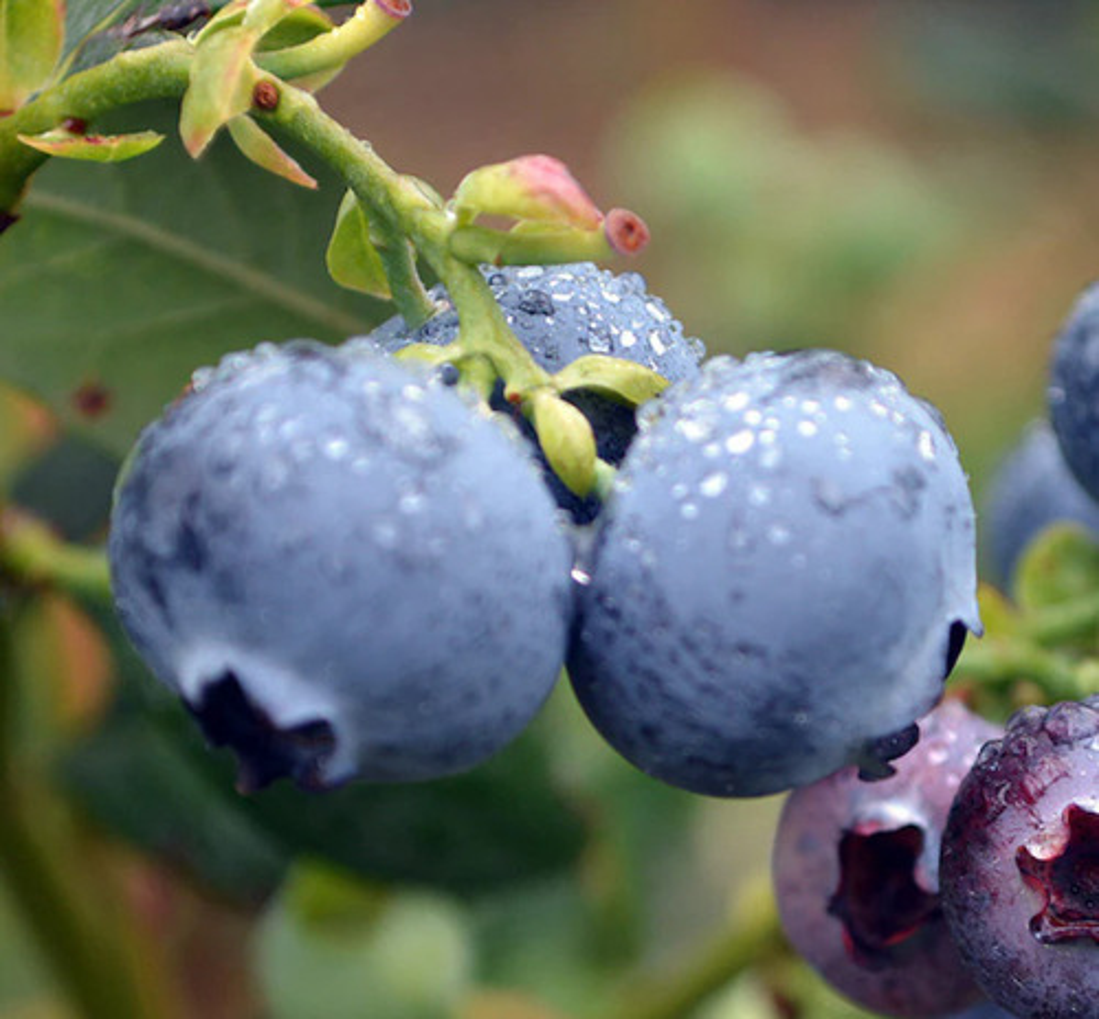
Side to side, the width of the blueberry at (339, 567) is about 0.6 in.
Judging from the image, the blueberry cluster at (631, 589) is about 1.2 in long.
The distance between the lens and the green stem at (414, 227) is 3.6 in.
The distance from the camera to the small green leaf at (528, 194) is 3.5 in.
